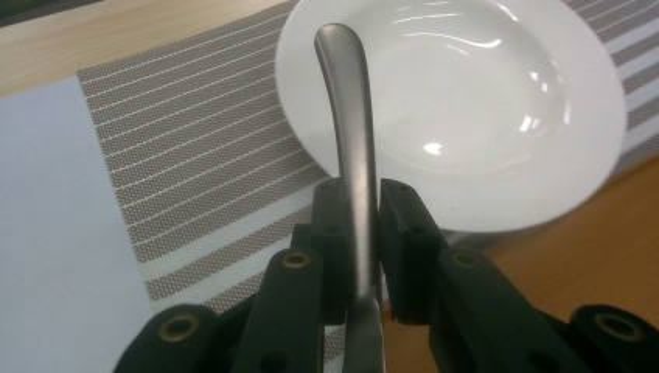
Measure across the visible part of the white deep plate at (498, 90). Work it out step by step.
Real size ≈ 19.5 cm
Edges: (286, 115), (624, 115)
Size in the image = 624 − 286 = 338 px
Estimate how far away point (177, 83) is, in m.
0.232
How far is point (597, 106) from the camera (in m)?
0.201
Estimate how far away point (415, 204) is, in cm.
8.9
